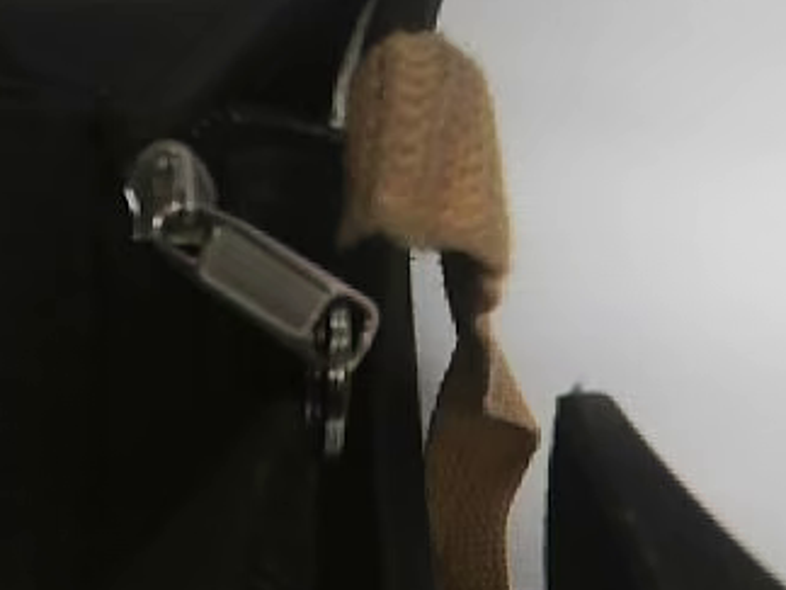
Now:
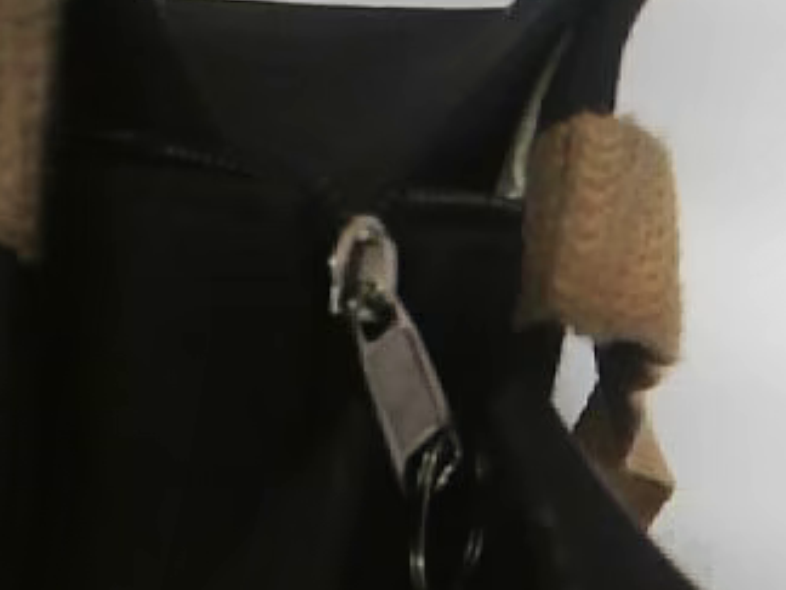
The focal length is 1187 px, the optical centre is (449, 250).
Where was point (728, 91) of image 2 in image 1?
[595, 25]
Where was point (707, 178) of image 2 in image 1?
[580, 113]
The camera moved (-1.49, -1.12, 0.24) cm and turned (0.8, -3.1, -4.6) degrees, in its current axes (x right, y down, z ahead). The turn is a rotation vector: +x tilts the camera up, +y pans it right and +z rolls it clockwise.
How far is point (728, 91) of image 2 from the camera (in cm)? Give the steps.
Match in image 1: (595, 25)
Lens distortion: small
Corrected for the turn = (595, 25) rotated by (-0.8, 3.1, 4.6) degrees = (677, 55)
Disparity in x = 677 - 728 = -51 px
Pixels from centre = 677 - 449 = 228 px
Depth = (focal length * move right - pixels from centre * move ahead) / disparity = (1187 * (-1.49) - 228 * 0.24) / (-51) = (-1768.63 - 54.72) / (-51) = -1823.35 / (-51) = 35.8 cm
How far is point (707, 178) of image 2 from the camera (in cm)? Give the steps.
Match in image 1: (580, 113)
Lens distortion: small
Corrected for the turn = (580, 113) rotated by (-0.8, 3.1, 4.6) degrees = (655, 142)
Disparity in x = 655 - 707 = -52 px
Pixels from centre = 655 - 449 = 206 px
Depth = (focal length * move right - pixels from centre * move ahead) / disparity = (1187 * (-1.49) - 206 * 0.24) / (-52) = (-1768.63 - 49.44) / (-52) = -1818.07 / (-52) = 35.0 cm
